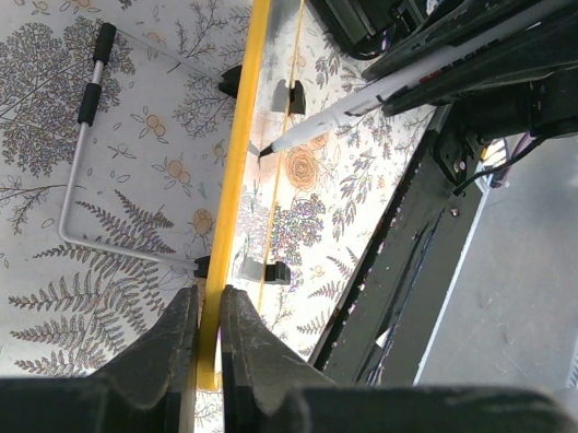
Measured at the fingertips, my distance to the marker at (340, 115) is 9.4cm.
